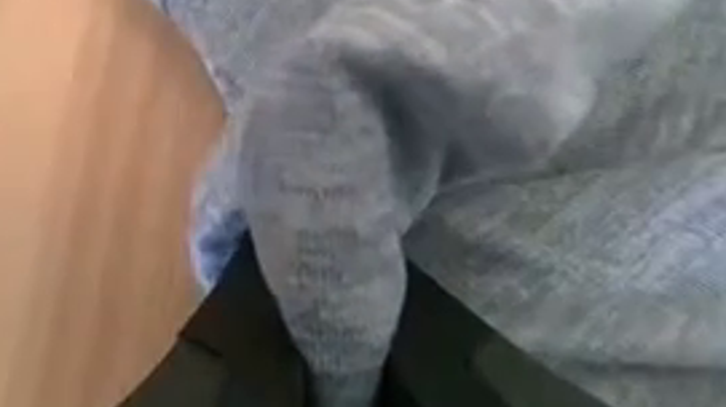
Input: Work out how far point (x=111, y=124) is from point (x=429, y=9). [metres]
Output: Around 0.043 m
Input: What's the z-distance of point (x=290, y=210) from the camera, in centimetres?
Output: Around 9.2 cm
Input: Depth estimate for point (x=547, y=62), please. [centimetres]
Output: Around 10.9 cm
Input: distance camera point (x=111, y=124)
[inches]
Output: Around 4.3 in
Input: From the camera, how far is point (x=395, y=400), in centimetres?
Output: Around 7.2 cm
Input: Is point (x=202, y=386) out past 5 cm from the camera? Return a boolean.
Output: True
